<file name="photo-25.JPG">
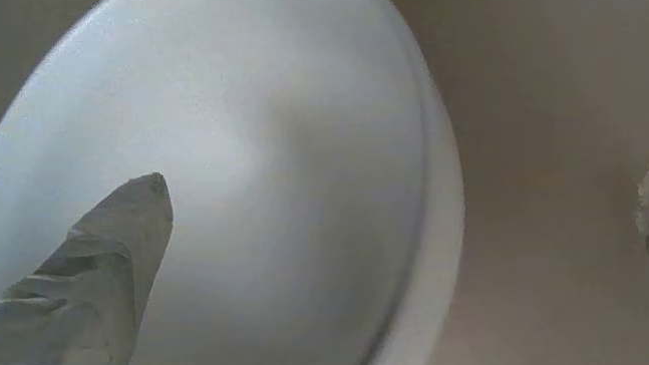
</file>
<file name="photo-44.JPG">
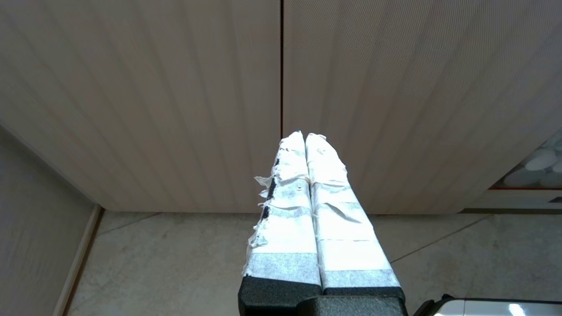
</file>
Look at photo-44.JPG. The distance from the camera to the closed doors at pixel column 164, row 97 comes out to 0.408 metres.
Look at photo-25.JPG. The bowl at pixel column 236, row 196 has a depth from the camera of 0.160 metres.
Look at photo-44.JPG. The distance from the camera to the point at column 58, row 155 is 0.535 metres.
